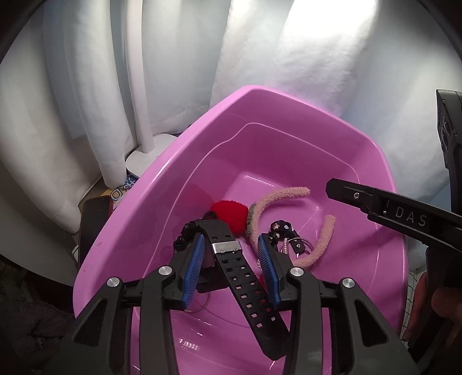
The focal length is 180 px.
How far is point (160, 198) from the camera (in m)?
0.13
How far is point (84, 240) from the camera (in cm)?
23.8
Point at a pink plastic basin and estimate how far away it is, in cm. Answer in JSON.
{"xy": [162, 185], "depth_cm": 12.7}
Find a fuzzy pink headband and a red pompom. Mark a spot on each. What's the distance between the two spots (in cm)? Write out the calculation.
Fuzzy pink headband: pixel (278, 196), depth ≈ 32.1 cm
Red pompom: pixel (229, 213), depth ≈ 27.8 cm
Gap across the image ≈ 9.4 cm
Depth gap = 32.1 - 27.8 = 4.3 cm
Straight-line distance = √(gap across the image² + depth gap²) = √(9.4² + 4.3²) = 10.3 cm
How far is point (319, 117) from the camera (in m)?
0.24
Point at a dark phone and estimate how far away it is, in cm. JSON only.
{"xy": [92, 219], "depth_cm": 26.4}
